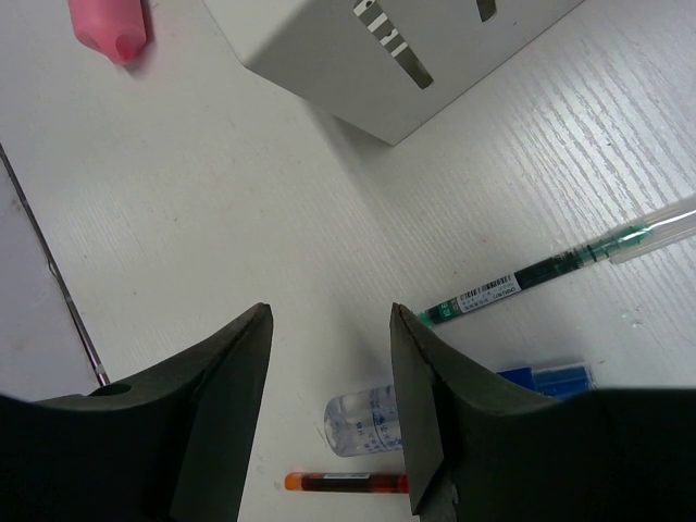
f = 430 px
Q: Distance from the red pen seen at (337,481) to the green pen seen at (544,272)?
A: Roughly 16.6 cm in a straight line.
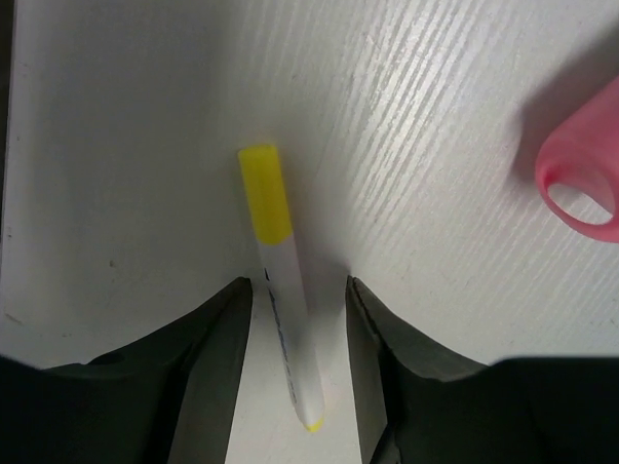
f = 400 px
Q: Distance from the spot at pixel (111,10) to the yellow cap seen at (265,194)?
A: Roughly 6.5 cm in a straight line.
